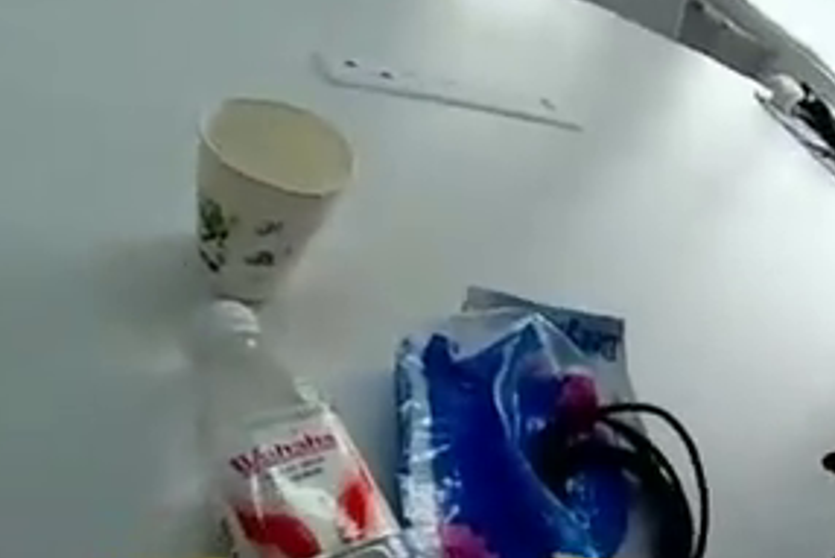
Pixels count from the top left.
I'm curious how long the paper cup is. Tell me briefly.
Physically, the paper cup is about 8.8 cm in length.

What's the camera's distance to the paper cup? Tell me briefly.
The paper cup is at a depth of 25.4 cm.

